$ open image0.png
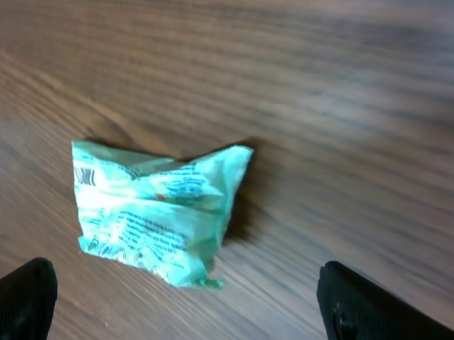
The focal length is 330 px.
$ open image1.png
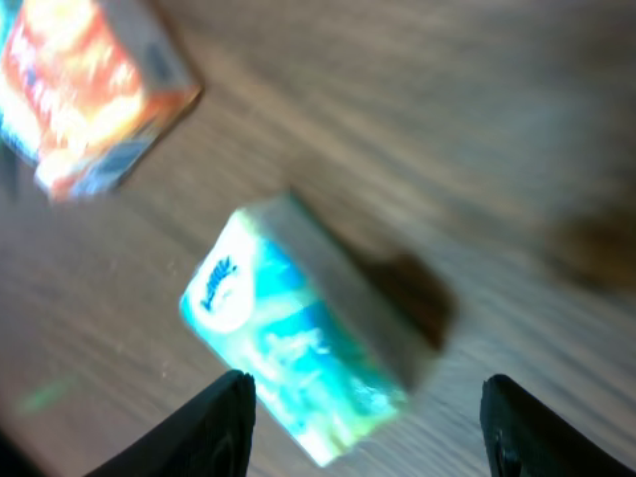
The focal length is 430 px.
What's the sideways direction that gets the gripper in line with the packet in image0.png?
left

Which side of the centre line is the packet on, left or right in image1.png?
left

